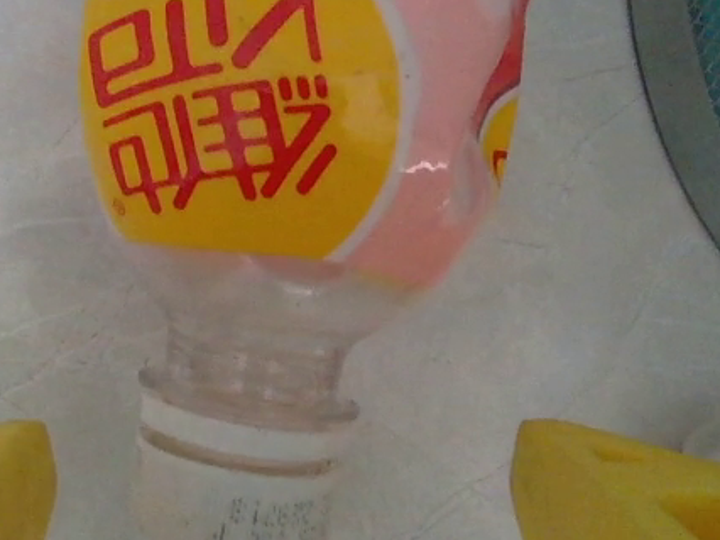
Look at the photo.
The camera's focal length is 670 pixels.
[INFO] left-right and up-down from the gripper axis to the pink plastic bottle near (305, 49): right: 0.1 inches, up: 2.2 inches
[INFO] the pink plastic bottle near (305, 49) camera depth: 2.8 inches
